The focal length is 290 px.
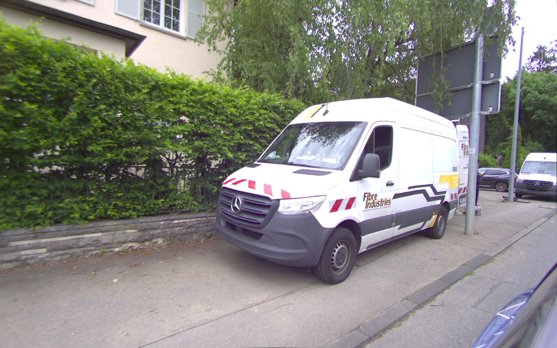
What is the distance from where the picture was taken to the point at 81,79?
3.64m

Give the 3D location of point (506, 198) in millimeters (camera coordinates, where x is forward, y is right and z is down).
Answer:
(14705, 11816, 1359)

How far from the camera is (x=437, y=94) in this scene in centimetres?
715

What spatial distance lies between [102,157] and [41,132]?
2.28ft

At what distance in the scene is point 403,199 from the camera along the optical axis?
4657 millimetres

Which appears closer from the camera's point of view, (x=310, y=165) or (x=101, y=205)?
(x=310, y=165)

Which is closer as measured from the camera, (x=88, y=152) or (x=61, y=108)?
(x=61, y=108)

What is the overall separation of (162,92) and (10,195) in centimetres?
232

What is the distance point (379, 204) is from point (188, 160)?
3.69 metres

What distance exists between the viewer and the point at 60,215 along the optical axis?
3.97m

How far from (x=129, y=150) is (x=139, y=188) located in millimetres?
834

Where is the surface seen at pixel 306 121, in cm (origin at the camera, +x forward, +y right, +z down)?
(482, 53, -80)

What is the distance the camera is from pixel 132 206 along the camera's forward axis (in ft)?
14.8

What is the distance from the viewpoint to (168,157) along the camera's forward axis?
17.5 feet

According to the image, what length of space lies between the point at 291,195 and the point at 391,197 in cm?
193

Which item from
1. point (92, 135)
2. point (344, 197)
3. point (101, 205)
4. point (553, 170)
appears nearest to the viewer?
point (344, 197)

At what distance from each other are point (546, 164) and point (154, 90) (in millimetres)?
21183

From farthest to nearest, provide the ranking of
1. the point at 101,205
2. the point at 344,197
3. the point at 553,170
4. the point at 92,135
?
the point at 553,170, the point at 101,205, the point at 92,135, the point at 344,197

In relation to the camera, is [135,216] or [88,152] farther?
[135,216]

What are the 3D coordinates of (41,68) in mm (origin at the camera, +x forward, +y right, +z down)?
(3399, -2757, -1161)

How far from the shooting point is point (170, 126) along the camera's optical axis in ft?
14.6

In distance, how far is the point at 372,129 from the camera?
491cm

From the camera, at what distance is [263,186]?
3484mm
